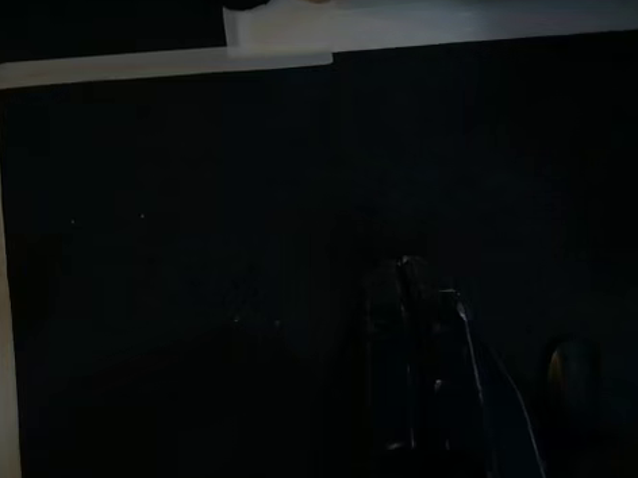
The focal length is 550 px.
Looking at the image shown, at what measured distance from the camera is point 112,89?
516 millimetres

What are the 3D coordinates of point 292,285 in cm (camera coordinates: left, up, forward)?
(2.4, -4.3, 51.9)

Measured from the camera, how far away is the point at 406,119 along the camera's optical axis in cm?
52.4

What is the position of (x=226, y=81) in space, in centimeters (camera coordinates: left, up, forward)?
(8.7, 14.9, 51.9)

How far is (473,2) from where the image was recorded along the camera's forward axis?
20.67 inches

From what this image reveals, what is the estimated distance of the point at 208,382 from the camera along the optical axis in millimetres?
513

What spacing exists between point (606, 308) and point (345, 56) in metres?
0.357

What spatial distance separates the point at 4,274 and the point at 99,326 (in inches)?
3.86

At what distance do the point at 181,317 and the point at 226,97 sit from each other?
0.209m

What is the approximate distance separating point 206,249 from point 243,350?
0.326 feet

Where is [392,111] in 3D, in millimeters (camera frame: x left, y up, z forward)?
(-71, 124, 523)

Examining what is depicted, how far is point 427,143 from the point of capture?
52.4cm

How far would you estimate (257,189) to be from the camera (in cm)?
52.0

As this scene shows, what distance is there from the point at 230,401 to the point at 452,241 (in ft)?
0.834

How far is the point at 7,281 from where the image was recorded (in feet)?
1.694

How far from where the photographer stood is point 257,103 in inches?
20.46

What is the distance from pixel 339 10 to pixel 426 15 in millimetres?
85

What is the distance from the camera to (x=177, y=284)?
1.691ft
